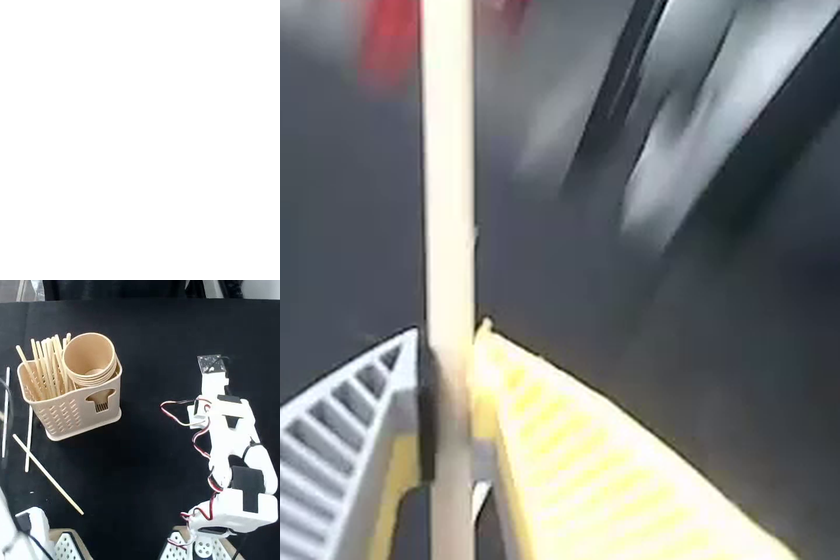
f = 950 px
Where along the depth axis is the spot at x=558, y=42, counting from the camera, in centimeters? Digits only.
181.7
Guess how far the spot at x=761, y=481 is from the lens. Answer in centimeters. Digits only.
43.7
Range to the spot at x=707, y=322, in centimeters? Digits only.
48.4
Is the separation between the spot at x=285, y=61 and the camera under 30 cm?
No.
